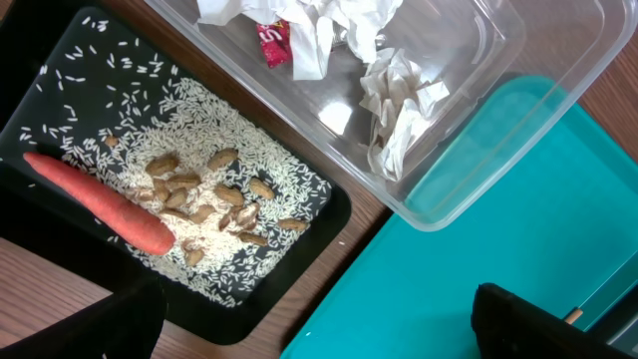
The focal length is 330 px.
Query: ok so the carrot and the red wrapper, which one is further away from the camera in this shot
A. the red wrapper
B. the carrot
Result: B
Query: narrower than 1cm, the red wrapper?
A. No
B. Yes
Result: A
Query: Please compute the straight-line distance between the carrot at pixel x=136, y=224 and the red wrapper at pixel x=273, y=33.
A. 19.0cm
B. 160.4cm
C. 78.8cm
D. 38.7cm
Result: A
